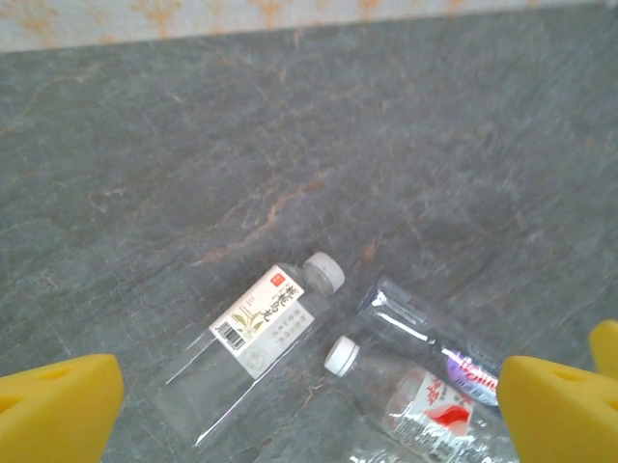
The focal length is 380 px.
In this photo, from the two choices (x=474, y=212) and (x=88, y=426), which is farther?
(x=474, y=212)

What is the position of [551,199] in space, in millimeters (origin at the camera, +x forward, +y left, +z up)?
(469, -309, 41)

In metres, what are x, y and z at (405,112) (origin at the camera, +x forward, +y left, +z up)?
(0.494, -0.131, 0.157)

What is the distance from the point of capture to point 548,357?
39.2cm

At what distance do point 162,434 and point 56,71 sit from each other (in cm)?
42.7

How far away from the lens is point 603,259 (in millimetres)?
445

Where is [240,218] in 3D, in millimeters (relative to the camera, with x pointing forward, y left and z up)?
(409, 68, 15)

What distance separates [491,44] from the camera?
56.5cm

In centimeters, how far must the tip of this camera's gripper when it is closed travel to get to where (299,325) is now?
28.4

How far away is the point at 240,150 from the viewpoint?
441mm

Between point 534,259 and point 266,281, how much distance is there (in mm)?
314

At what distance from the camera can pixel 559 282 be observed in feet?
1.40

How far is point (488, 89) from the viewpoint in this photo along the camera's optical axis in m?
0.53

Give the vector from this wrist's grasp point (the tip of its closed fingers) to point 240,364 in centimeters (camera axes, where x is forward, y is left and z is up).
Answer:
(25.9, 6.0, -8.8)

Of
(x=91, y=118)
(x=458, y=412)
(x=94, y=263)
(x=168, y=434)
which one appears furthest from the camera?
(x=91, y=118)

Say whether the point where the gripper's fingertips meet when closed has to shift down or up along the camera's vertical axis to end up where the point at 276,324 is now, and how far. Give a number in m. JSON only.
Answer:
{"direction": "down", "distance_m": 0.054}

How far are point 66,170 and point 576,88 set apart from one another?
2.257 feet

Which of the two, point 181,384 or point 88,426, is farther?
point 181,384

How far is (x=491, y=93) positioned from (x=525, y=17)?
0.19 meters

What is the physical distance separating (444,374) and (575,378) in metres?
0.28

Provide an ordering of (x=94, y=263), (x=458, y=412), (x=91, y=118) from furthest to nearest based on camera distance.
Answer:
1. (x=91, y=118)
2. (x=94, y=263)
3. (x=458, y=412)

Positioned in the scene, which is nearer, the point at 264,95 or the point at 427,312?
the point at 427,312

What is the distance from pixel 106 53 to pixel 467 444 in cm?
56.9

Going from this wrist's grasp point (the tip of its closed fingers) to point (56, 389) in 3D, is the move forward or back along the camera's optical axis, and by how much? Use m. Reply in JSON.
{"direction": "back", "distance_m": 0.021}

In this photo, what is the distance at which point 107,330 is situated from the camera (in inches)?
13.79

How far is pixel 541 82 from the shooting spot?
1.797 feet

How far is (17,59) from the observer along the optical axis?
1.486 ft
